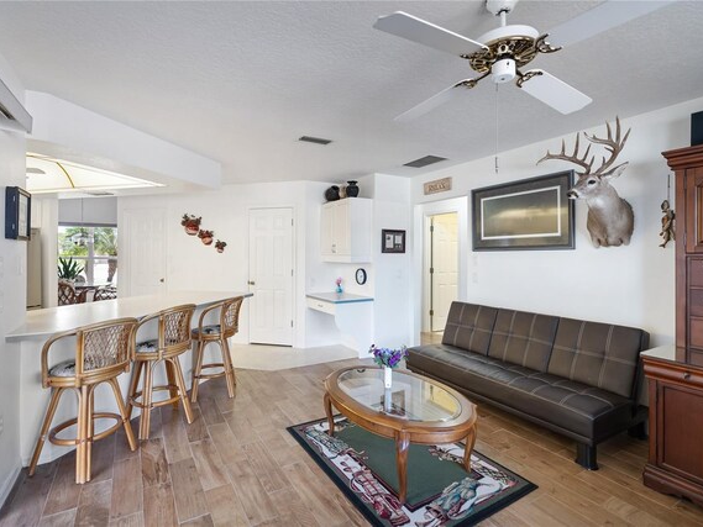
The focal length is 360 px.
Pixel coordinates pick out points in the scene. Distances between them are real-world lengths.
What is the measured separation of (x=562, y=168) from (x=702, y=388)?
2.03 metres

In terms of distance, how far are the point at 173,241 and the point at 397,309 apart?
3.60 m

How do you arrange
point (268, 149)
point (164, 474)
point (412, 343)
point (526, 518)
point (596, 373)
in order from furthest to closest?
point (412, 343)
point (268, 149)
point (596, 373)
point (164, 474)
point (526, 518)

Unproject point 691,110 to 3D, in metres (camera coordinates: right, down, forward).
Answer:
(2.40, -1.08, 2.57)

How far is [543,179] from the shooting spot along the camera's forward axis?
3.44 m

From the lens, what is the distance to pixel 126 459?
243 cm

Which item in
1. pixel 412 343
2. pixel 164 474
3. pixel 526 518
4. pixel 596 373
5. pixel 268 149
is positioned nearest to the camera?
pixel 526 518

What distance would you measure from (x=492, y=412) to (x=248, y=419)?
83.0 inches

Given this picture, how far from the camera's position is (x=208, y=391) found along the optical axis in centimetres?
364

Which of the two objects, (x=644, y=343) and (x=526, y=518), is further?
(x=644, y=343)

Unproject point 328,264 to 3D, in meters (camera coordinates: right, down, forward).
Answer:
(-0.36, 0.02, 5.57)

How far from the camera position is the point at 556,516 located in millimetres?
1933

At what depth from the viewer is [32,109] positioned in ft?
7.94

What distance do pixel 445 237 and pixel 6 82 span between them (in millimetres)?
5747

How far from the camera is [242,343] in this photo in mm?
5532

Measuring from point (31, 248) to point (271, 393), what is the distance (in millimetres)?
4191

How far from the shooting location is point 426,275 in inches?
252

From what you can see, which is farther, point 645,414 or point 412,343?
point 412,343

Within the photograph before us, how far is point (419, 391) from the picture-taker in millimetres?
2589

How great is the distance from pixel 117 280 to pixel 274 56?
5.34m

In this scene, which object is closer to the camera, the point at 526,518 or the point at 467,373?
the point at 526,518

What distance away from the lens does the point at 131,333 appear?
250cm

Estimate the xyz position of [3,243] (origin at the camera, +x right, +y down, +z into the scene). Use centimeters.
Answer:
(-195, -11, 203)
